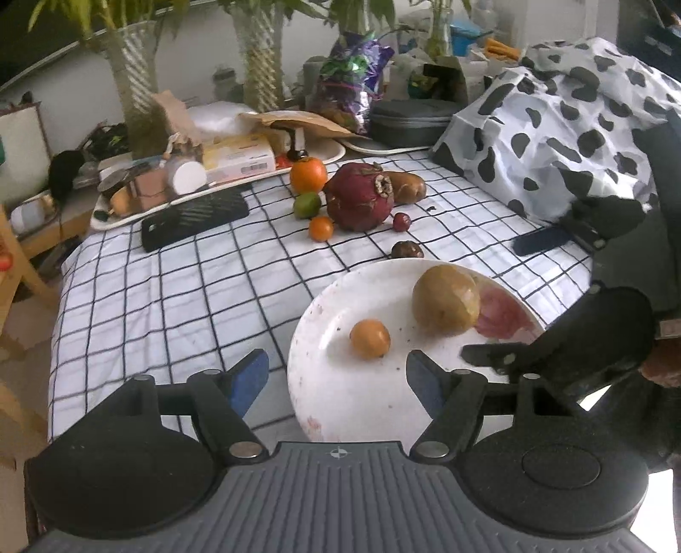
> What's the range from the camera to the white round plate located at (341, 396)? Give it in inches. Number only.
8.4
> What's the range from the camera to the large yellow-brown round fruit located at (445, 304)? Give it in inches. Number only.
8.4
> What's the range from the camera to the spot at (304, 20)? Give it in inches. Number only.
31.6
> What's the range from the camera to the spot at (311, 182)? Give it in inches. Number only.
15.6
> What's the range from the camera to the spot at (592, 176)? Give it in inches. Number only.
12.7
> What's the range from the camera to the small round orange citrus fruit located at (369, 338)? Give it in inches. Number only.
8.8
